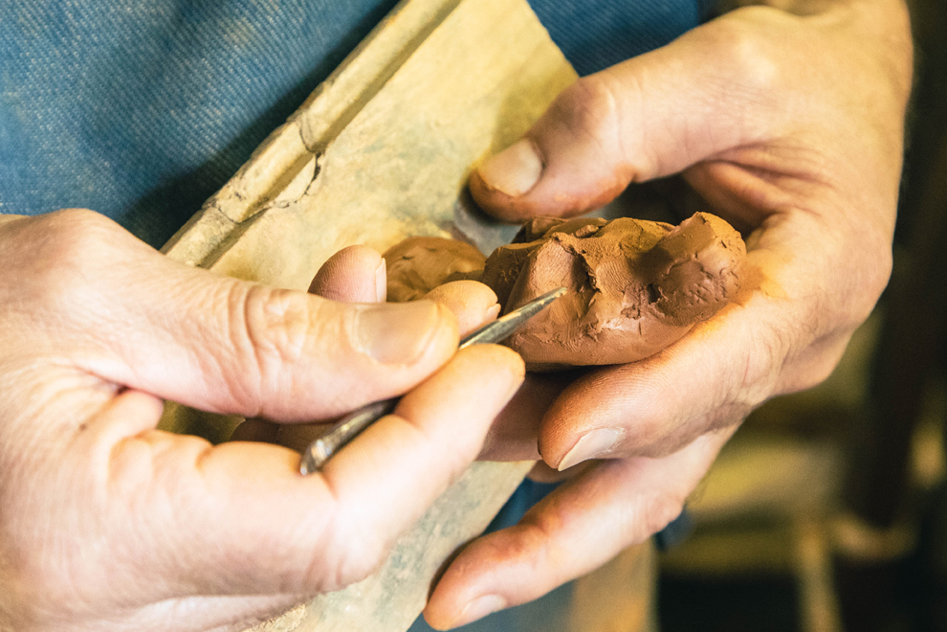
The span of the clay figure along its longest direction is 0.072 meters.
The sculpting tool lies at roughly 0.202 meters from the camera.
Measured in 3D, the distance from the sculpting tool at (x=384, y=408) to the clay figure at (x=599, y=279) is 0.052 meters.
